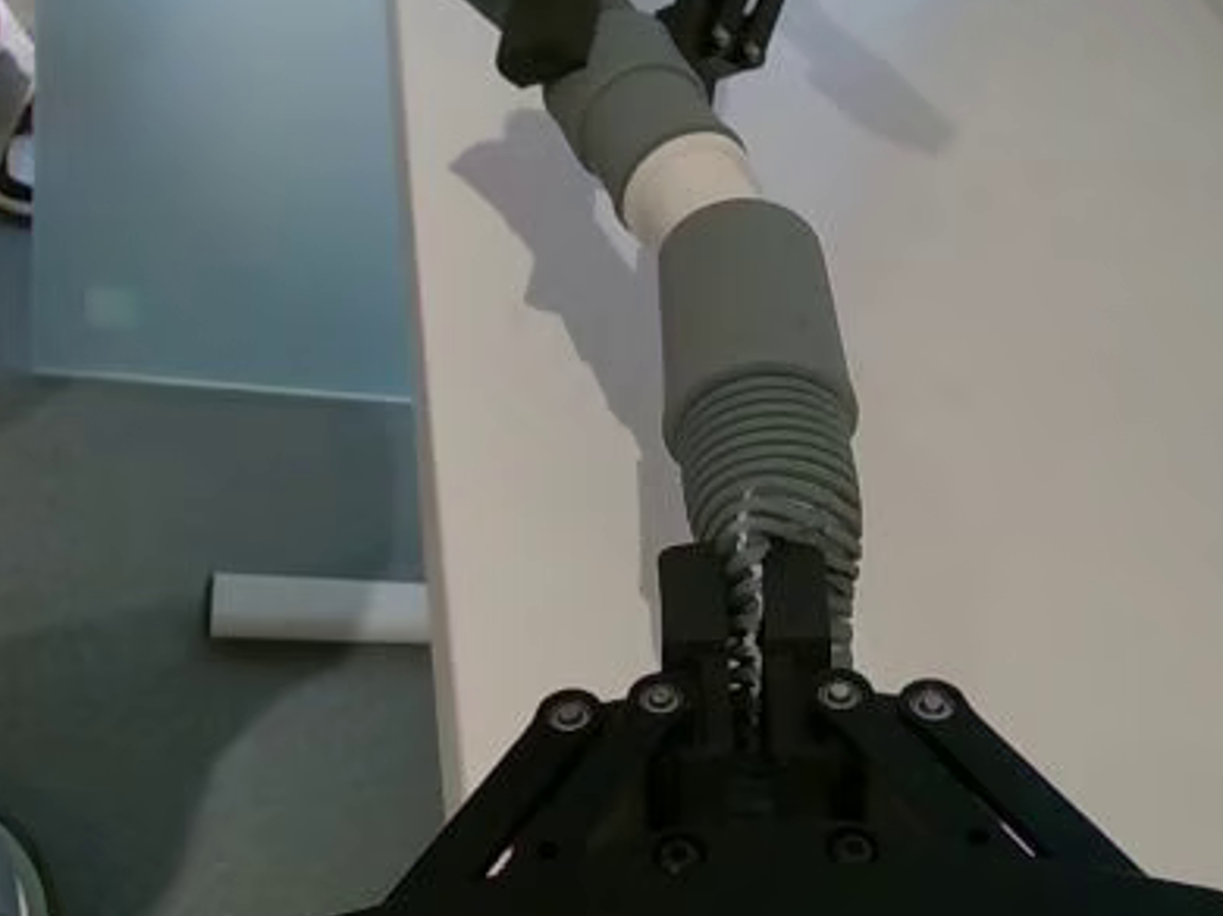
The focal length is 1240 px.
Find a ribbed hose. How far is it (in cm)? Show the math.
Pixel: (766, 443)
Endpoints: (694, 529), (862, 510)
Apparent size = sqrt((862 - 694)**2 + (529 - 510)**2) = 169 px
True size ~ 2.5 cm
Distance from the camera = focal length * true size / apparent size = 1240 * 2.5 / 169 = 18.3 cm
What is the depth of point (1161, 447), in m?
0.44
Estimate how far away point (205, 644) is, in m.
1.36
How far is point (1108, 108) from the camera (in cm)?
62.9
